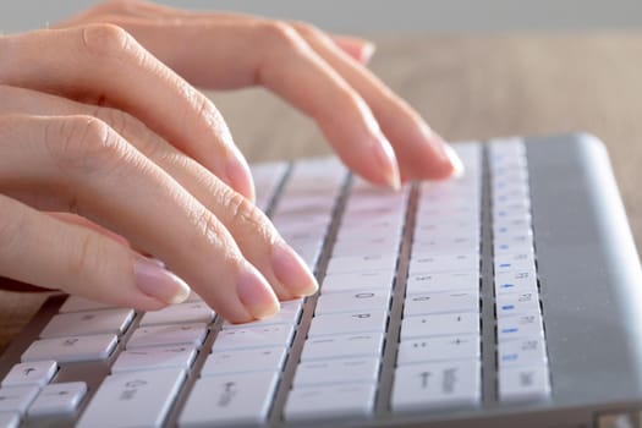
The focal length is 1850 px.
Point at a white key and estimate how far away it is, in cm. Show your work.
Location: (71, 349)
Opposite edges: (22, 354), (116, 343)
Size in pixels = √((116 - 22)² + (354 - 343)²) = 95 px
Real size ≈ 1.5 cm
Distance from the camera = focal length · real size / size in pixels = 1850 · 1.5 / 95 = 29.2 cm
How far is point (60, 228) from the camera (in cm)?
30.5
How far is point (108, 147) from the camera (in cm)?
31.1
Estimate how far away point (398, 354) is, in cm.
27.3
